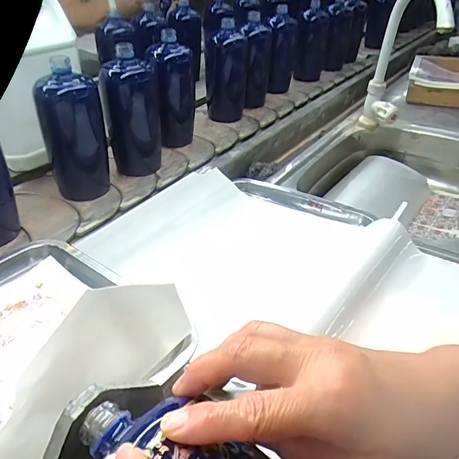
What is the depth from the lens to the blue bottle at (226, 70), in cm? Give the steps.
Edge pixels: (226, 17), (226, 122)
Physical span parallel to the image plane ≈ 21.4 cm
Apparent span = 122 - 17 = 105 px
Focal length ≈ 420 px
Depth = focal length * physical span / apparent span = 420 * 21.4 / 105 = 85.6 cm
